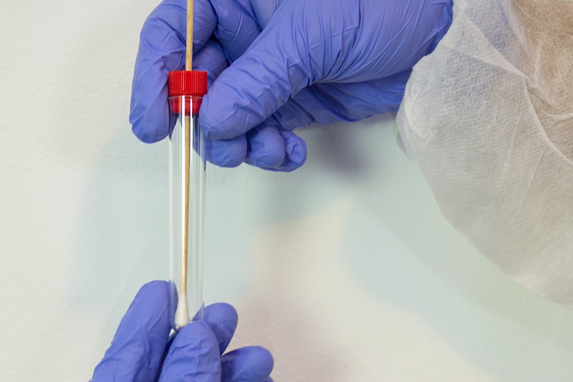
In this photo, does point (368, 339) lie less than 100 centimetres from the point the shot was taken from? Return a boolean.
true
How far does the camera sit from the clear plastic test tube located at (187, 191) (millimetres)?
444 millimetres
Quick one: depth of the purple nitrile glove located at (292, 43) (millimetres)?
454 millimetres
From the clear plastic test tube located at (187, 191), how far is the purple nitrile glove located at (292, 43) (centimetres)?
8.3 centimetres
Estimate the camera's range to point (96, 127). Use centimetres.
50.6 centimetres
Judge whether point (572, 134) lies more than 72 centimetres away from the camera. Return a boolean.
false
